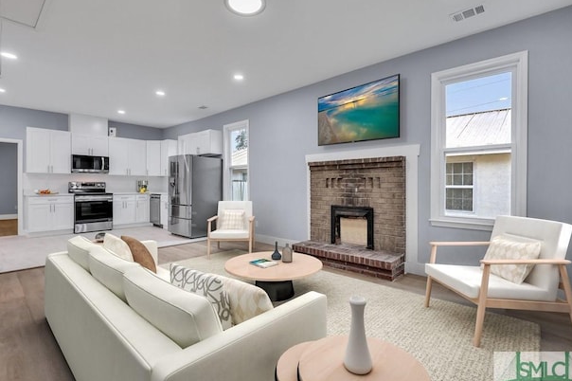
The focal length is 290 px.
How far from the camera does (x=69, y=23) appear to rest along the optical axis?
2.91 m

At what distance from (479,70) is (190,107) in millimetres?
5096

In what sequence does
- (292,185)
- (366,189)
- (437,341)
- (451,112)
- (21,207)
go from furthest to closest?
(21,207) → (292,185) → (366,189) → (451,112) → (437,341)

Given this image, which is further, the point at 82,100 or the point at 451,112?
the point at 82,100

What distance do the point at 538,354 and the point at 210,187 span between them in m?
5.57

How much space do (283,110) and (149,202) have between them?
465cm

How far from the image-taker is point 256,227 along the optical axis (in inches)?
224

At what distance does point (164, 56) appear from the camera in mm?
3683

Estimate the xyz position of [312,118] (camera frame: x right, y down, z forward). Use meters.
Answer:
(0.43, -1.17, 4.72)

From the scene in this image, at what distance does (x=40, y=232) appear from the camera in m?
5.99

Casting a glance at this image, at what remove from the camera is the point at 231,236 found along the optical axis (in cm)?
442

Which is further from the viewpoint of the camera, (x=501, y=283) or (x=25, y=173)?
(x=25, y=173)

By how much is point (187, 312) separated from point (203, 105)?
5574mm

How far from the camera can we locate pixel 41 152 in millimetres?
6059

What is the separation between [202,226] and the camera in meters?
6.00

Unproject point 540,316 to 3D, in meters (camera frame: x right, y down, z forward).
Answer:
(2.19, 1.08, 2.47)

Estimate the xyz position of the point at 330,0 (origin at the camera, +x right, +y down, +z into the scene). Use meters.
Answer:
(0.40, -1.71, 2.59)

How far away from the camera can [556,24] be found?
2709mm

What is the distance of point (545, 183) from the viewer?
2.75 m

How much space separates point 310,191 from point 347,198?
2.29 ft

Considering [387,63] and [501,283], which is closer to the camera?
[501,283]

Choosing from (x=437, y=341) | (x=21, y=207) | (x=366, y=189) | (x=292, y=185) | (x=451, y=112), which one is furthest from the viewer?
(x=21, y=207)

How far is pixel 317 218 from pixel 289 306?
3.33 metres
